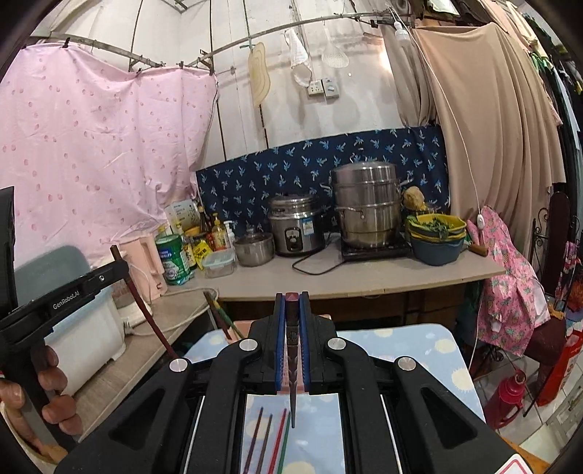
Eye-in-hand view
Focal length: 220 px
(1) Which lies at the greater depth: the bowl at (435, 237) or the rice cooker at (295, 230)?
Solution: the rice cooker
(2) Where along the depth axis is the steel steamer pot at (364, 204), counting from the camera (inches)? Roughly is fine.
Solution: 31 inches
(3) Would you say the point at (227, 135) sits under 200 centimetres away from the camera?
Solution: yep
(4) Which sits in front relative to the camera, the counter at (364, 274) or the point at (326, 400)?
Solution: the point at (326, 400)
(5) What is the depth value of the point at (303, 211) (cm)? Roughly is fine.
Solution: 96 centimetres
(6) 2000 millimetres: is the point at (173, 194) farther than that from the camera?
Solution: nope
